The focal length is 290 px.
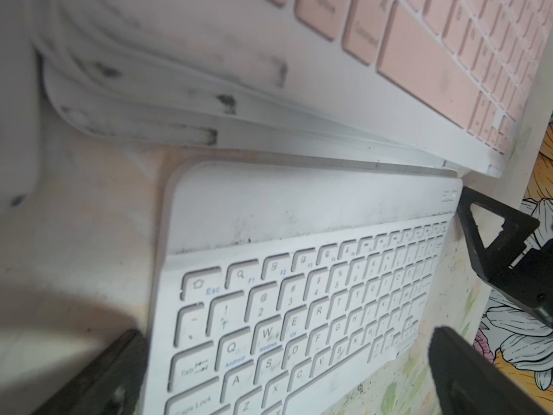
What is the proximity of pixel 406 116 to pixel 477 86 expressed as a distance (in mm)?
56

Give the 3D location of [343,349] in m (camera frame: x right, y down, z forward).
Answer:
(0.043, 0.082, 0.191)

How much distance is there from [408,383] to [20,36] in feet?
1.29

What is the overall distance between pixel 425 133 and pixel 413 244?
0.414 feet

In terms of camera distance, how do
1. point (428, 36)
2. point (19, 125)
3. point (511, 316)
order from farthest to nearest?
point (511, 316)
point (428, 36)
point (19, 125)

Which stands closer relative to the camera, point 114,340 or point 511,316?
point 114,340

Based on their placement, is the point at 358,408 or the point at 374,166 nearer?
the point at 374,166

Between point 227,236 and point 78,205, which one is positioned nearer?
point 78,205

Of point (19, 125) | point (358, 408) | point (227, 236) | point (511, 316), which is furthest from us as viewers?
point (511, 316)

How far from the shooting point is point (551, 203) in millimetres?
501

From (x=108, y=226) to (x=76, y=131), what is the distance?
25mm

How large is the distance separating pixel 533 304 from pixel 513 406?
215mm

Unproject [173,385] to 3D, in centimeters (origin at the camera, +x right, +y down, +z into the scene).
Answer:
(-3.6, 5.8, 11.2)

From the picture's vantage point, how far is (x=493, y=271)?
0.856ft

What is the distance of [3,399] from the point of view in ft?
0.28

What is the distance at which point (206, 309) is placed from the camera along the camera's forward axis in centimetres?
11.2

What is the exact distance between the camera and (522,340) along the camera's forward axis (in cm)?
55.1

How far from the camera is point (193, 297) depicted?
107 mm

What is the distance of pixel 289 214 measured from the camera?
0.12 meters

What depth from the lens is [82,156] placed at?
76 mm

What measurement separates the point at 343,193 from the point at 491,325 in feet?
2.09

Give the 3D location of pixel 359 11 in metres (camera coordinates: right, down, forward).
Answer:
(0.020, -0.044, 0.066)

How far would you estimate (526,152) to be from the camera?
38.5cm
